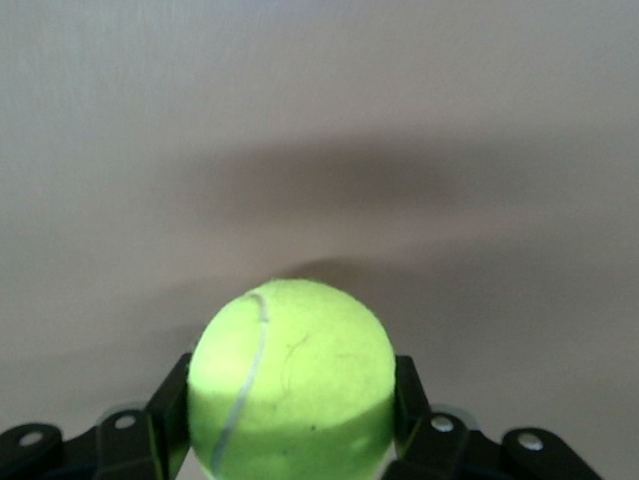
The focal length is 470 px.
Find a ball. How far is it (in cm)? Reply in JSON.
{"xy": [291, 367], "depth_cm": 12.1}
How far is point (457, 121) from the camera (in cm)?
17.0
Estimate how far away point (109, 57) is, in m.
0.15
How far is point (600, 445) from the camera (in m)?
0.21
